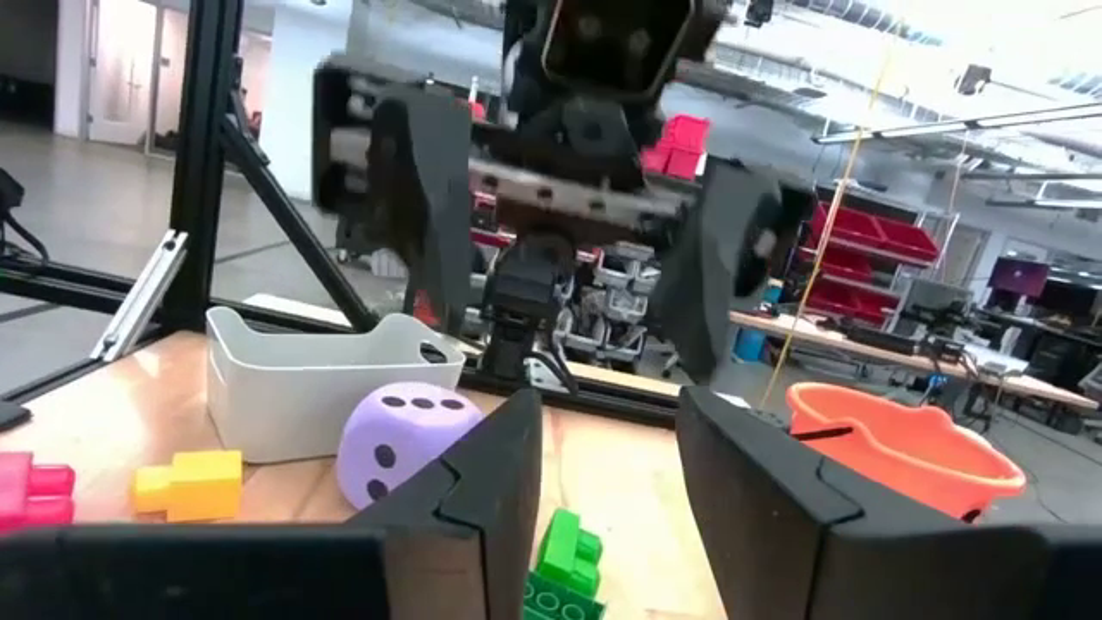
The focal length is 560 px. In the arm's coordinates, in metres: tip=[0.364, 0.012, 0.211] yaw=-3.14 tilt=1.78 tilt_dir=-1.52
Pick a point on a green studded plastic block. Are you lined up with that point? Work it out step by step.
Green studded plastic block: at (572, 548)
Spot straight below the gripper: below the image
Offset right in the image ~ 0.040 m
Offset up in the image ~ 0.230 m
Image right, in the arm's axes = (cos(yaw), sin(yaw)) = (cos(-3.14), sin(-3.14)) = (-1.000, -0.002)
Image up, in the arm's axes = (-sin(yaw), cos(yaw)) = (0.002, -1.000)
Move = offset right * image right + offset up * image up = 0.040 * (-1.000, -0.002) + 0.230 * (0.002, -1.000) = (-0.040, -0.230) m
Goal = tip + move = (0.364, 0.012) + (-0.040, -0.230) = (0.324, -0.218) m
Length of the move = sqrt((-0.040)**2 + (-0.230)**2) = 0.233 m
Lined up (within 0.02 m)? 0.233 >= 0.02, so no
